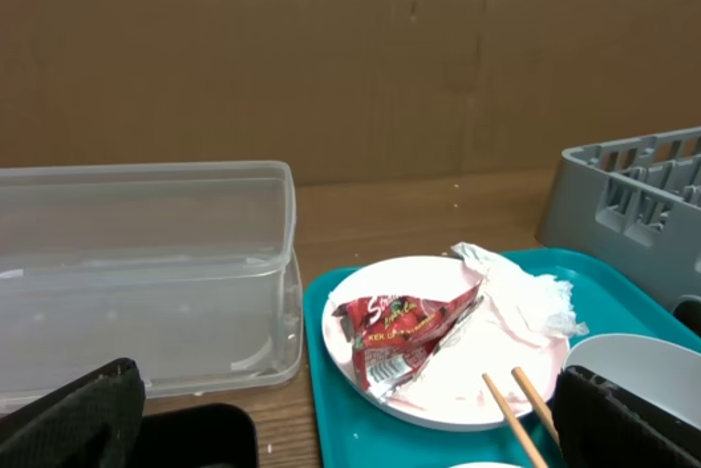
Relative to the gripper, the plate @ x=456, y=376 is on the right.
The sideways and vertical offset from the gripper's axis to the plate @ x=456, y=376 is 7.7 centimetres right and 16.0 centimetres down.
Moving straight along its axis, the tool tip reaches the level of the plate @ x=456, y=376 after 16.2 centimetres.
